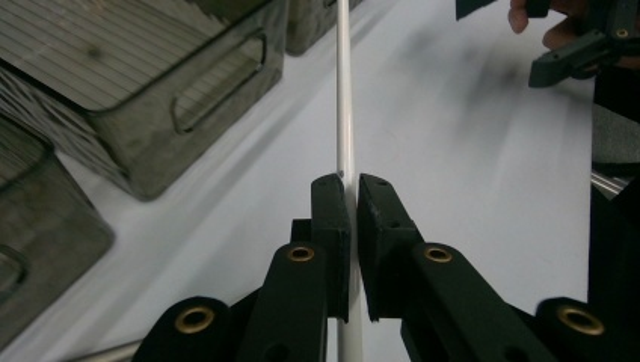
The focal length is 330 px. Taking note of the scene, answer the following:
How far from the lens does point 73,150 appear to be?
183 millimetres

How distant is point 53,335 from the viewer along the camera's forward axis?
151 millimetres

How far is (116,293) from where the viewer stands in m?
0.16

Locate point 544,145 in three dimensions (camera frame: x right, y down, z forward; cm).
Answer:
(19.1, -3.0, 27.5)

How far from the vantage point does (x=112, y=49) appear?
0.842 ft

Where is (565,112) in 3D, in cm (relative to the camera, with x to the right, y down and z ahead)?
(23.2, -6.4, 30.5)

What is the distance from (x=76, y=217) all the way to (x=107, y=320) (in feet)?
0.18

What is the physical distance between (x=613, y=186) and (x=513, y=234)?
4.256 ft

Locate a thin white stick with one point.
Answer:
[344,113]

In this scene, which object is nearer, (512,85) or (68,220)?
(68,220)

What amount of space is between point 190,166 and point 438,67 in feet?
0.80

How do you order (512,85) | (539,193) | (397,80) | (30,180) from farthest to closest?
(512,85), (397,80), (539,193), (30,180)

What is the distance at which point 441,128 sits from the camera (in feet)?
0.87

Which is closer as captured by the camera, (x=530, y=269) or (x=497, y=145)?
(x=530, y=269)

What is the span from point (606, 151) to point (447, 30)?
4.243 feet

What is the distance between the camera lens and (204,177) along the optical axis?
0.21 m

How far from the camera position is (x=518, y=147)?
269mm

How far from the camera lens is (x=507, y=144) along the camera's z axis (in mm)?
269
